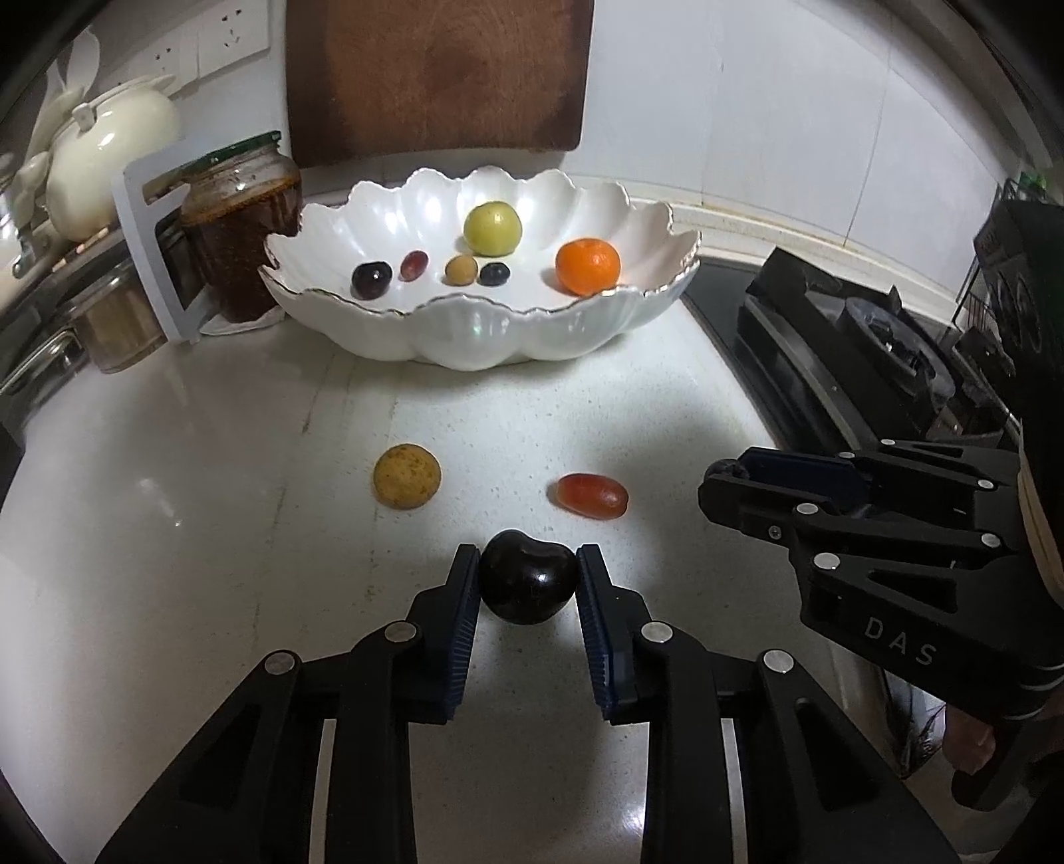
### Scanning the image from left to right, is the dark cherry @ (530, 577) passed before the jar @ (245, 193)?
no

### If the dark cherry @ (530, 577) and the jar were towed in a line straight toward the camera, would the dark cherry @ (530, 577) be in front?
yes

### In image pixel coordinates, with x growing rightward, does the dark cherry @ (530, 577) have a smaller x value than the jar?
no

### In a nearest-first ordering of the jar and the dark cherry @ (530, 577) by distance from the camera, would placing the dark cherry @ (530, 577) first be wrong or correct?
correct

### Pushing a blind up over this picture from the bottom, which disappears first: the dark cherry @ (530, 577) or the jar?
the dark cherry

